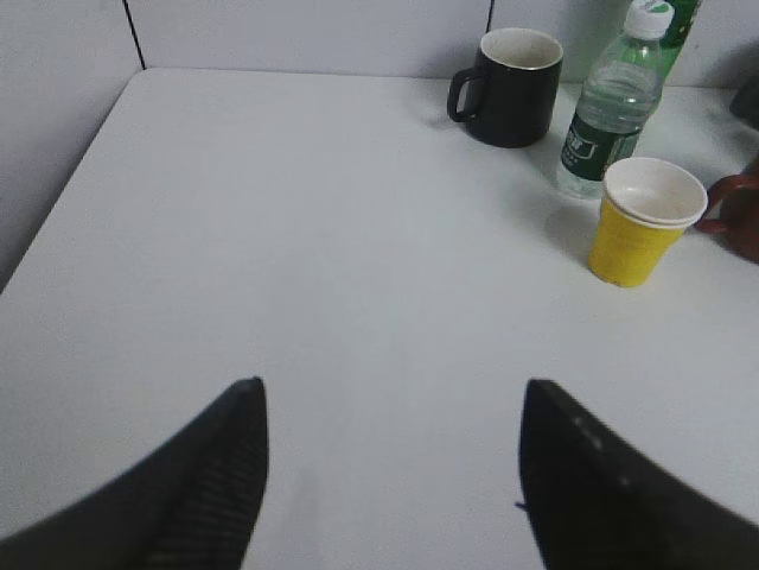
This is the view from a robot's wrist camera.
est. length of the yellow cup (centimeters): 9.7
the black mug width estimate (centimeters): 10.3
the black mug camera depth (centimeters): 54.2
